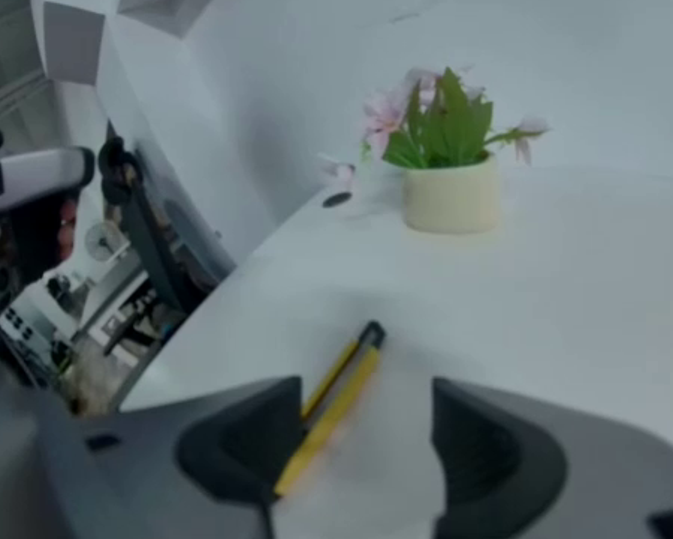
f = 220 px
- Of the yellow handle at (337, 406) and the surface at (368, 84), which one is farther from the camera? Reply in plain English.
- I think the surface at (368, 84).
- Judging from the image, how far is the surface at (418, 282) from the yellow handle at (337, 406)? A rough figure will do. Reply in plain English.
- approx 5 inches
- Judging by depth only, is the surface at (290, 307) nearer to the viewer than the surface at (284, 77)? Answer yes or no.
- yes
- For this image, determine the depth of the surface at (458, 304). A rough figure will do. Reply in plain English.
- Looks like 7 inches.
- Estimate depth: the surface at (317, 205). A rough figure will do. Reply in plain English.
- It's about 19 inches away.
- What's the camera depth reading for the surface at (344, 154)? A rough figure will do. Reply in plain English.
- 19 inches.
- Can you measure the surface at (344, 154) to the surface at (290, 307)? A rough figure will do. Reply in plain English.
- I'd say 15 inches.
- So how far is the surface at (317, 205) from the surface at (458, 304)? A rough figure will do. Reply in plain English.
- It comes to 15 inches.
